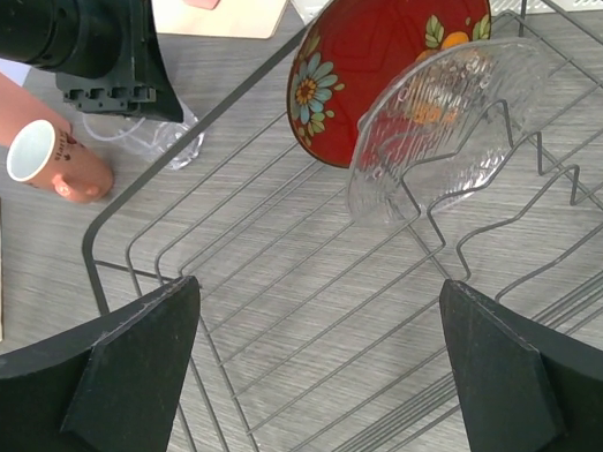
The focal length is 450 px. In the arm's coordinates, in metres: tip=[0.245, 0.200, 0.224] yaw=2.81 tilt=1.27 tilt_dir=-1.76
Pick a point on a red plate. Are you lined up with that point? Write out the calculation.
Red plate: pixel (407, 9)
Spot straight below the gripper: (436, 354)
Error right in the image ≈ 0.019 m, after correcting for the viewing angle (in raw pixels, the point is left of the landing spot)
Error up in the image ≈ 0.204 m
Image right, in the arm's axes = (cos(yaw), sin(yaw)) = (cos(2.81), sin(2.81)) = (-0.946, 0.326)
Image up, in the arm's axes = (-sin(yaw), cos(yaw)) = (-0.326, -0.946)
Move = error right × image right + error up × image up = 0.019 × (-0.946, 0.326) + 0.204 × (-0.326, -0.946) = (-0.084, -0.187) m
Goal = tip + move = (0.245, 0.200) + (-0.084, -0.187) = (0.161, 0.013) m
Distance to move = √((-0.084)² + (-0.187)²) = 0.205 m
Lined up (within 0.02 m)? 0.205 ≥ 0.02, so no
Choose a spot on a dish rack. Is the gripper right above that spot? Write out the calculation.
Dish rack: pixel (319, 392)
Spot straight below the gripper: (436, 354)
Error right in the image ≈ -0.094 m
Error up in the image ≈ -0.024 m
Image right, in the arm's axes = (cos(yaw), sin(yaw)) = (cos(2.81), sin(2.81)) = (-0.946, 0.326)
Image up, in the arm's axes = (-sin(yaw), cos(yaw)) = (-0.326, -0.946)
Move = error right × image right + error up × image up = -0.094 × (-0.946, 0.326) + (-0.024) × (-0.326, -0.946) = (0.097, -0.008) m
Goal = tip + move = (0.245, 0.200) + (0.097, -0.008) = (0.342, 0.192) m
Distance to move = √(0.097² + (-0.008)²) = 0.097 m
Lined up (within 0.02 m)? 0.097 ≥ 0.02, so no
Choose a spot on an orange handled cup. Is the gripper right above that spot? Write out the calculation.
Orange handled cup: pixel (45, 159)
Spot straight below the gripper: (436, 354)
Error right in the image ≈ -0.349 m
Error up in the image ≈ 0.190 m
Image right, in the arm's axes = (cos(yaw), sin(yaw)) = (cos(2.81), sin(2.81)) = (-0.946, 0.326)
Image up, in the arm's axes = (-sin(yaw), cos(yaw)) = (-0.326, -0.946)
Move = error right × image right + error up × image up = -0.349 × (-0.946, 0.326) + 0.190 × (-0.326, -0.946) = (0.268, -0.294) m
Goal = tip + move = (0.245, 0.200) + (0.268, -0.294) = (0.513, -0.094) m
Distance to move = √(0.268² + (-0.294)²) = 0.398 m
Lined up (within 0.02 m)? 0.398 ≥ 0.02, so no
